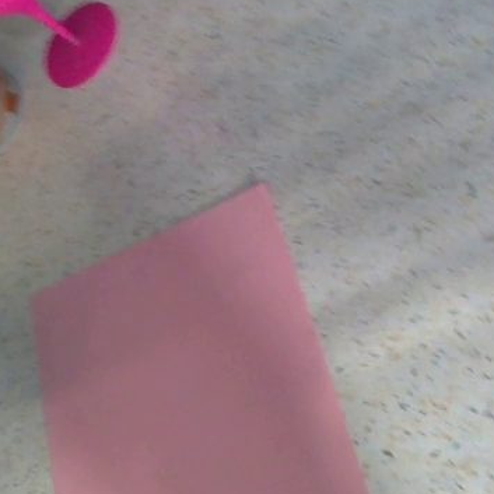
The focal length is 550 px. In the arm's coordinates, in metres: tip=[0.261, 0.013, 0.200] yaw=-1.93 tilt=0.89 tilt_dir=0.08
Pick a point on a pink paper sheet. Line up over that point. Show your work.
Pink paper sheet: at (196, 427)
Spot straight below the gripper: (425, 404)
Gap right in the image: about -0.124 m
Gap up in the image: about -0.011 m
Image right, in the arm's axes = (cos(yaw), sin(yaw)) = (cos(-1.93), sin(-1.93)) = (-0.352, -0.936)
Image up, in the arm's axes = (-sin(yaw), cos(yaw)) = (0.936, -0.352)
Move = gap right * image right + gap up * image up = -0.124 * (-0.352, -0.936) + (-0.011) * (0.936, -0.352) = (0.033, 0.120) m
New position = tip + move = (0.261, 0.013) + (0.033, 0.120) = (0.294, 0.133) m
Distance to move = sqrt(0.033^2 + 0.120^2) = 0.124 m
Lined up already (within 0.02 m)? 0.124 >= 0.02, so no
